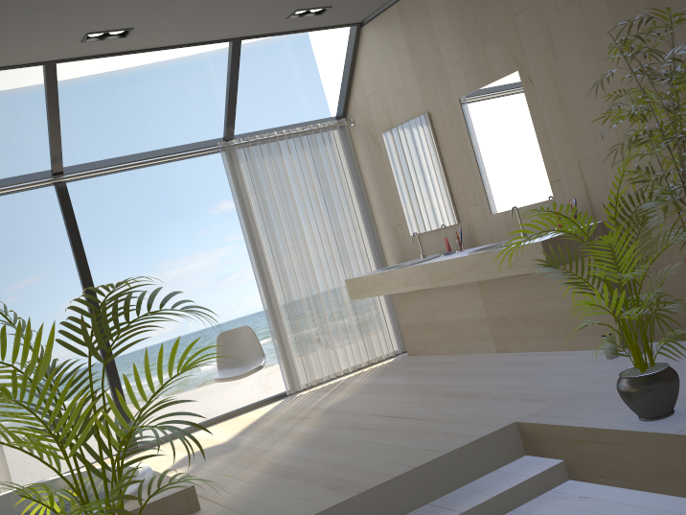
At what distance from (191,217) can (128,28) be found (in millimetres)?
11613

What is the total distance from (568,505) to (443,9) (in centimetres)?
364

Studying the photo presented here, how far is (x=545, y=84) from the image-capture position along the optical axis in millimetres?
5292

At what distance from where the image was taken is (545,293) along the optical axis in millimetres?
5575

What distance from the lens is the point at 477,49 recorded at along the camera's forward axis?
18.8ft

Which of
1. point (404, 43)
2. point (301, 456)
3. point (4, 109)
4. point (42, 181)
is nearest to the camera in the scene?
point (301, 456)

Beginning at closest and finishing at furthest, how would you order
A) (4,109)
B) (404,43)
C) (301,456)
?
(301,456)
(404,43)
(4,109)

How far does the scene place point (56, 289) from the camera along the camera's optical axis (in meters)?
16.0

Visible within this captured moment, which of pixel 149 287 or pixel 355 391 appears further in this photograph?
pixel 149 287

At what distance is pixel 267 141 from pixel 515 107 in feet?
7.30

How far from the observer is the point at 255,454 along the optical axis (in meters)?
5.11

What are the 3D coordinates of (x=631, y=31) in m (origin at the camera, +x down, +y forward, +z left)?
(-1.25, 4.64, -1.60)

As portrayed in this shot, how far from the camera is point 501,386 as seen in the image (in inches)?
198

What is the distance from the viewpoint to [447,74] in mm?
6074

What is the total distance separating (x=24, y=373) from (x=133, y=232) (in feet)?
48.2

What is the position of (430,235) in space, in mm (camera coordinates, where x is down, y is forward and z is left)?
(-177, 6747, -699)

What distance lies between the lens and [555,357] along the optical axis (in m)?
5.45

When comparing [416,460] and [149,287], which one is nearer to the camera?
[416,460]

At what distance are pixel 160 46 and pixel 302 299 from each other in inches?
88.8

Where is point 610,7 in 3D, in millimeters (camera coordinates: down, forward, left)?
(-1411, 4719, -1511)

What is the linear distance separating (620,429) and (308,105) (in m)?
14.5

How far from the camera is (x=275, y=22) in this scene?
615cm

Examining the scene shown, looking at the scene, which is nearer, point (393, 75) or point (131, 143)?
point (393, 75)
